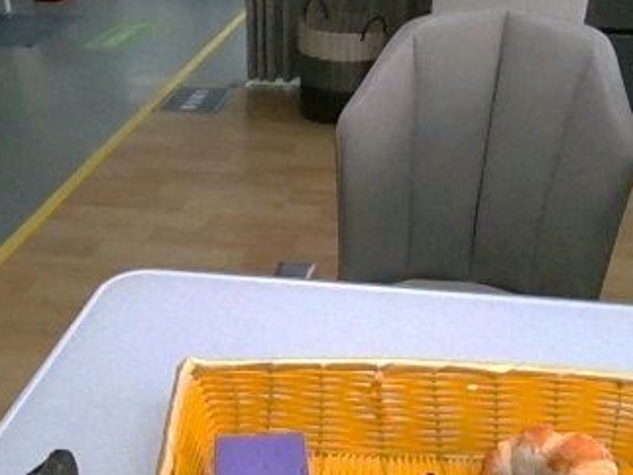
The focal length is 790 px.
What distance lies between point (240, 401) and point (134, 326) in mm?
238

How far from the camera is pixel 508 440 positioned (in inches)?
21.18

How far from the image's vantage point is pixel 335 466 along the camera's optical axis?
56.3 centimetres

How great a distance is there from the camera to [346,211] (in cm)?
109.5

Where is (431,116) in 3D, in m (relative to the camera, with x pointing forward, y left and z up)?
(1.079, -0.155, 0.161)

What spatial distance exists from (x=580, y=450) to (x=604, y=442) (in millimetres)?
83

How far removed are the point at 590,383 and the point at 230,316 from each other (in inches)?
14.33

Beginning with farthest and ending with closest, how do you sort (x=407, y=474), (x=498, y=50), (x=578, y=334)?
(x=498, y=50)
(x=578, y=334)
(x=407, y=474)

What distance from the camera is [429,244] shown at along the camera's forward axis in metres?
1.147

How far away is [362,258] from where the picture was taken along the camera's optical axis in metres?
1.139

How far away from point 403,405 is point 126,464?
217 millimetres

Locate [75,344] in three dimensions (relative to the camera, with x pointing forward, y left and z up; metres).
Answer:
(0.744, 0.230, -0.103)

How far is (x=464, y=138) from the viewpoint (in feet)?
3.544

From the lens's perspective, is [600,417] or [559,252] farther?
[559,252]

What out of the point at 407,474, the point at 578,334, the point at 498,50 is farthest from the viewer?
the point at 498,50

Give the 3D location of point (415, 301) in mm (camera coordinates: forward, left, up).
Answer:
(824, -104, -68)

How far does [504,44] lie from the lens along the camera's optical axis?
1.055m

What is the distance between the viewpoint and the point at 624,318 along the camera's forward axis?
2.610ft

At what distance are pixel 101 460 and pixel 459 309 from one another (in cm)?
39.3

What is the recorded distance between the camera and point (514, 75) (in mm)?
1048

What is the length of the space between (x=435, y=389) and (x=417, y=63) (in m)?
0.602

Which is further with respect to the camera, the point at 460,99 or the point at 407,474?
the point at 460,99
